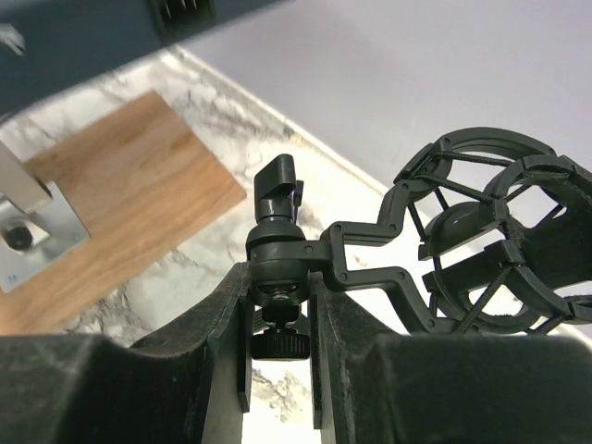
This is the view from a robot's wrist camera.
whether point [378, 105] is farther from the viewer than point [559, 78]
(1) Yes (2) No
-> 1
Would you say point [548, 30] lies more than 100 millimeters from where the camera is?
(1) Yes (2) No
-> 1
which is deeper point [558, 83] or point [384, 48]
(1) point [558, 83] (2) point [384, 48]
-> 2
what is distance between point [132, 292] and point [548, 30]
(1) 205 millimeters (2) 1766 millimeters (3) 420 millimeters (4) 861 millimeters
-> 3
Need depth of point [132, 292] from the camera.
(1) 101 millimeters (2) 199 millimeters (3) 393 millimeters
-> 3
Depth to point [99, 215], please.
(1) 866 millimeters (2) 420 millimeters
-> 2
